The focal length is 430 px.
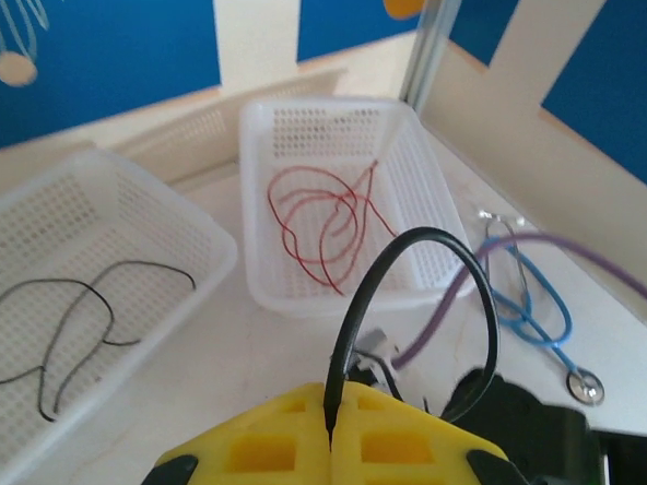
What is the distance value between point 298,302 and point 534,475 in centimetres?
28.5

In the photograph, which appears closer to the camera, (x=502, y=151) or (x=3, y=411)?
(x=3, y=411)

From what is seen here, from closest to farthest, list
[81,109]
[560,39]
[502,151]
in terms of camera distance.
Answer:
[81,109]
[560,39]
[502,151]

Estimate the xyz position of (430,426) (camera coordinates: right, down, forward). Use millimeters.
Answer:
(18, 31, 71)

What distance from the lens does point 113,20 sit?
0.466 m

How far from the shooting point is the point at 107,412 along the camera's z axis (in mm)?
460

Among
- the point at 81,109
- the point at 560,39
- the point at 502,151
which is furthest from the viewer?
the point at 502,151

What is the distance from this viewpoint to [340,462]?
6.1cm

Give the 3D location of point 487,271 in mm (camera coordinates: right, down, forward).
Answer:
(235, 41, 612)

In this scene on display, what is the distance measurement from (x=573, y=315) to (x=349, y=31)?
537 mm

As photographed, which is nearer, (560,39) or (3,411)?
(3,411)

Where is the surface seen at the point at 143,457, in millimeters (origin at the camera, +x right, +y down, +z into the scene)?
(-186, 222, 439)

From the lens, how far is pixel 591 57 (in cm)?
58.0

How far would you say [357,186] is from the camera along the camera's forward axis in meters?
0.687

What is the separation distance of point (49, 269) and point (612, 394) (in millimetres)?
731

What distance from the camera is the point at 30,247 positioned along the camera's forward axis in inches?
20.67

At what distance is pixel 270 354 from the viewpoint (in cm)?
51.8

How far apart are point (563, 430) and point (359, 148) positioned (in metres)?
0.563

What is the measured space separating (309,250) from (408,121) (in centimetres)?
24.7

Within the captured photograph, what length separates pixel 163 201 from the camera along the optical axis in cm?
51.3

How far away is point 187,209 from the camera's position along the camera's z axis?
1.646 feet

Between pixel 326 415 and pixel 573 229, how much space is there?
2.475ft

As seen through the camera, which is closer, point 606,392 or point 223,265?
point 223,265
